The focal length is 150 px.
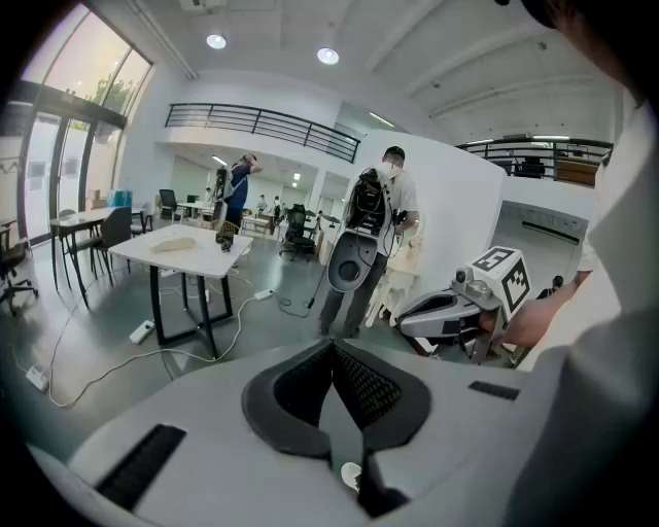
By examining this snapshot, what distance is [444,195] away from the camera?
62.18 inches

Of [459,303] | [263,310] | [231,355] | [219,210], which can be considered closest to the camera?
[459,303]

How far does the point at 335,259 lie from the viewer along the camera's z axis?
1002mm

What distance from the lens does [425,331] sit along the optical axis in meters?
0.168

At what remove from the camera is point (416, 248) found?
178.9 cm

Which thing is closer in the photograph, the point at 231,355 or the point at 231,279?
the point at 231,355

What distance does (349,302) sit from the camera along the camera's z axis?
225.6 cm

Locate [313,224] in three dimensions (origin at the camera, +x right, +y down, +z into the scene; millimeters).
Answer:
(-468, -1031, 4102)

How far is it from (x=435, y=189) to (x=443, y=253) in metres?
0.882

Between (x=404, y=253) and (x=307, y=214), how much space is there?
255.1 centimetres

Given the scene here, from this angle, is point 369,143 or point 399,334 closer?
point 399,334

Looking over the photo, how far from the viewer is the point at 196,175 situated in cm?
497.6

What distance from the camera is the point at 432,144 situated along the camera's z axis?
5.688 feet

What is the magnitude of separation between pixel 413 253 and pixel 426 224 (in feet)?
1.372

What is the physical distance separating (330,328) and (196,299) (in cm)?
145.8

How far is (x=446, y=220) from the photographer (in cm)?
153.3

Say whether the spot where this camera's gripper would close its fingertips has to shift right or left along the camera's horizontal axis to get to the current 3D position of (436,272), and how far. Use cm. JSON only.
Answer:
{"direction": "right", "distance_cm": 118.7}

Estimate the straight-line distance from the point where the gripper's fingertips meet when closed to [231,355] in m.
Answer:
1.289

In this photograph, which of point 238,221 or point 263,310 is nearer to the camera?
point 263,310

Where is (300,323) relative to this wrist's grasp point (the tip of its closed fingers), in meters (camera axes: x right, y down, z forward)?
(-0.328, 0.581, 1.432)

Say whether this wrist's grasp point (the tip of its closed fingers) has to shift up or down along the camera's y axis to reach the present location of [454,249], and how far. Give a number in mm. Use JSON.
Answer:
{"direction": "up", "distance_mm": 198}

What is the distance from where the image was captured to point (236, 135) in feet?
10.774

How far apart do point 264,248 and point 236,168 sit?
2.065 metres

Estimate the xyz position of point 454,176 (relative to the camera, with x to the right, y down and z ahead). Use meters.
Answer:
(1.500, -1.053, 1.447)

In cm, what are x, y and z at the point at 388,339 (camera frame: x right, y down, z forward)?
(67.2, 88.9, 164.4)

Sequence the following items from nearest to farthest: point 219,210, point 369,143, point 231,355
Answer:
point 231,355
point 219,210
point 369,143

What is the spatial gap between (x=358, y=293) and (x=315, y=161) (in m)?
4.410
